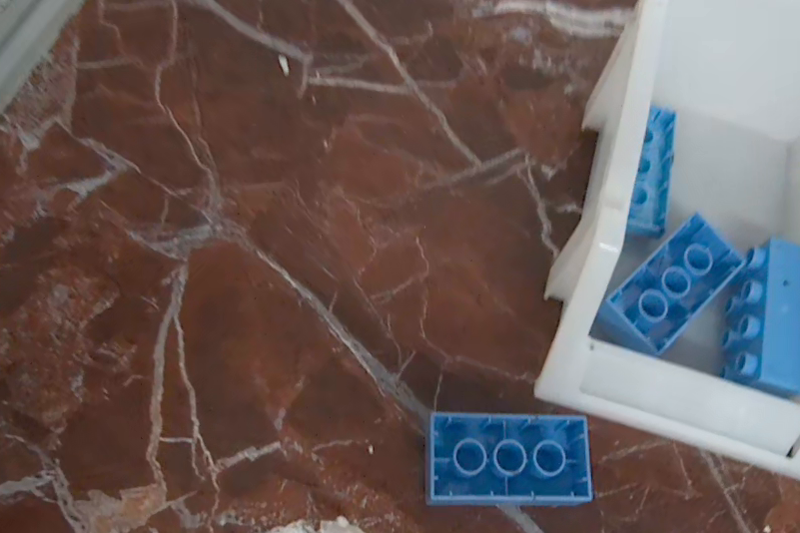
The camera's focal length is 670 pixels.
Operator: Starting a slow downward pan at the top of the picture, which would a viewer see before the other: the blue lego at (658, 199) or the blue studded plastic brick at (497, 457)?
Robot: the blue lego
Operator: If you guide a person facing the camera toward the blue lego at (658, 199) by clock directions, with 12 straight ahead, is it closer to 3 o'clock or 9 o'clock?
Robot: 9 o'clock
Operator: A tight bounding box around the blue studded plastic brick at (497, 457) must grow to also include the blue lego at (658, 199). Which side edge has to be pushed outward, the right or left one?
Robot: right
Operator: If you slide a card upward over the picture from the bottom, which of the blue lego at (658, 199) or the blue studded plastic brick at (497, 457) disappears later?
Robot: the blue lego
